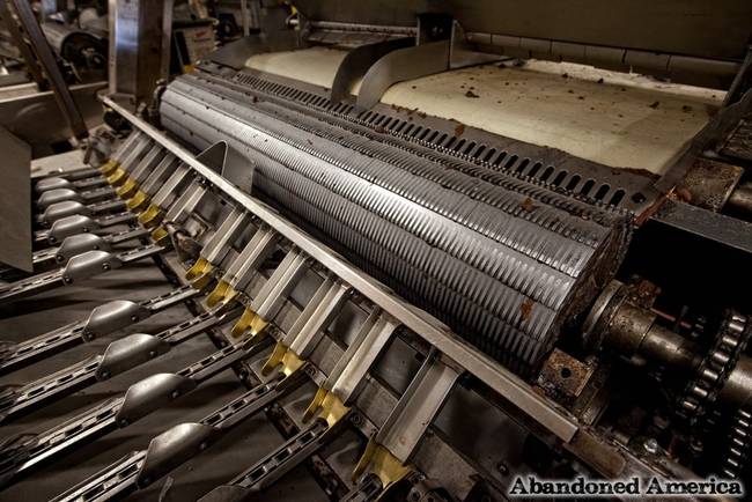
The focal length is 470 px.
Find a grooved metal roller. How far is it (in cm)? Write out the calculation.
Location: (418, 219)
Edge pixels: (164, 94), (591, 299)
Size in pixels = √((591 − 164)² + (299 − 94)²) = 474 px
Physical size ≈ 83.0 cm
Depth = focal length × physical size / size in pixels = 470 × 83.0 / 474 = 82.3 cm
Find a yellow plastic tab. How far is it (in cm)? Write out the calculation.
Location: (381, 465)
Edge pixels: (362, 456), (405, 475)
Size in pixels = √((405 − 362)² + (475 − 456)²) = 47 px
Physical size ≈ 6.8 cm
Depth = focal length × physical size / size in pixels = 470 × 6.8 / 47 = 68.0 cm
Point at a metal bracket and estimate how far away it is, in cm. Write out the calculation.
Location: (407, 421)
Edge pixels: (376, 474), (444, 363)
Size in pixels = √((444 − 376)² + (474 − 363)²) = 130 px
Physical size ≈ 18.8 cm
Depth = focal length × physical size / size in pixels = 470 × 18.8 / 130 = 68.0 cm
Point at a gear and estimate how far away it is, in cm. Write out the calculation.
Location: (715, 367)
Edge pixels: (686, 419), (744, 316)
Size in pixels = √((744 − 686)² + (419 − 316)²) = 118 px
Physical size ≈ 14.8 cm
Depth = focal length × physical size / size in pixels = 470 × 14.8 / 118 = 58.9 cm
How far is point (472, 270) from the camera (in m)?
0.741
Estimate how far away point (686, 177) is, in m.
0.747
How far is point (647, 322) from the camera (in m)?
0.649
